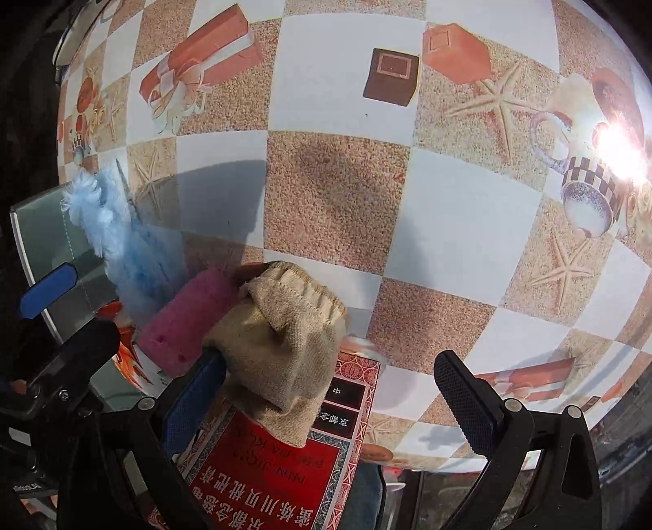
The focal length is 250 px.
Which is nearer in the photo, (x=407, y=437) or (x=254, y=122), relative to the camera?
(x=254, y=122)

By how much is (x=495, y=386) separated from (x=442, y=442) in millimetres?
96

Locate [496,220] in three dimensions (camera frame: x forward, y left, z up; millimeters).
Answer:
(93, -75, 26)

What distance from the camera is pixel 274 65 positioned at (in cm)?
8.3

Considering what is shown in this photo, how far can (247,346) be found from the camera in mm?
101

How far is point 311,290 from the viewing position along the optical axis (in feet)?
0.419

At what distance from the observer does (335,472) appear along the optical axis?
0.300 feet

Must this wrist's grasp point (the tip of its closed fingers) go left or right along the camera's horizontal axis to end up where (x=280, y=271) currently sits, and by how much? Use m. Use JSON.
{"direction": "left", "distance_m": 0.025}

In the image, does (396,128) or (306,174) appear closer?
(396,128)

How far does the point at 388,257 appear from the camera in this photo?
118 mm

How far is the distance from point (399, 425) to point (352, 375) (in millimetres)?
98

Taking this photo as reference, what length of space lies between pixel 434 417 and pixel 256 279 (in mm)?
176

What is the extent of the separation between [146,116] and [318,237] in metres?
0.148

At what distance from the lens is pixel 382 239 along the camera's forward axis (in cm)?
11.4

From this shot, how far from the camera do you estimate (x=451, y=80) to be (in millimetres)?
69

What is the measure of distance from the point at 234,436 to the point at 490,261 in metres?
0.151

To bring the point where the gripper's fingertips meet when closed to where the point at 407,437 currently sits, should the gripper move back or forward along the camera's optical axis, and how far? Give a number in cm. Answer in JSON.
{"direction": "forward", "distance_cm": 6.6}

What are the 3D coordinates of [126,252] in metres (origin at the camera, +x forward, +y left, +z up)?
(0.130, 0.137, 0.018)

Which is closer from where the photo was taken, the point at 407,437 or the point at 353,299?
the point at 353,299

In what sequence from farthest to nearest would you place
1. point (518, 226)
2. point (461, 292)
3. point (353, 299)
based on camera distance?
point (353, 299) > point (461, 292) > point (518, 226)

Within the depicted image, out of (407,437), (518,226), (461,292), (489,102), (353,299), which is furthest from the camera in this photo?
(407,437)

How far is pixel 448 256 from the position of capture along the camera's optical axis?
10.8 centimetres

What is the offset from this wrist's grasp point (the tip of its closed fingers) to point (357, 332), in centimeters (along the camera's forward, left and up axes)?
(1.8, -1.6, 0.4)

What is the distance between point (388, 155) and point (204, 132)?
0.098 m

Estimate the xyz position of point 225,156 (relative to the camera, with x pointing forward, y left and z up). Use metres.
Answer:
(0.114, 0.054, 0.064)

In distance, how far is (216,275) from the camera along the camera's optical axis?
0.150 metres

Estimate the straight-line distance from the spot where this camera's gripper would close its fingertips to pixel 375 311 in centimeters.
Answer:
3.2
